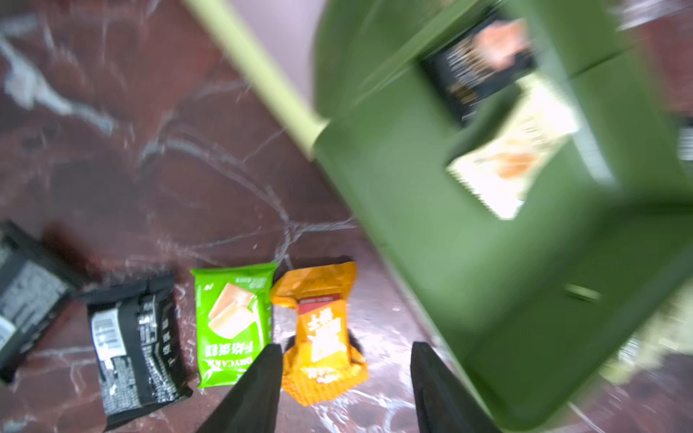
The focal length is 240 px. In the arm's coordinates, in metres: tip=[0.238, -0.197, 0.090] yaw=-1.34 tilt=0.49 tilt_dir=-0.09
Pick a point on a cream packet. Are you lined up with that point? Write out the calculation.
Cream packet: at (514, 150)
Spot straight below the gripper: (330, 298)
Offset right in the image: about 0.127 m
Offset up in the image: about 0.091 m
Image right, in the arm's axes = (cos(yaw), sin(yaw)) = (cos(-1.34), sin(-1.34)) = (0.229, -0.973)
Image up, in the arm's axes = (-sin(yaw), cos(yaw)) = (0.973, 0.229)
Move = offset right * image right + offset up * image up = 0.127 * (0.229, -0.973) + 0.091 * (0.973, 0.229) = (0.118, -0.103) m
Target = tip + move = (0.238, -0.197) + (0.118, -0.103) = (0.356, -0.300) m
Distance to move = sqrt(0.118^2 + (-0.103)^2) = 0.157 m
Lined up (within 0.02 m)? 0.157 >= 0.02, so no
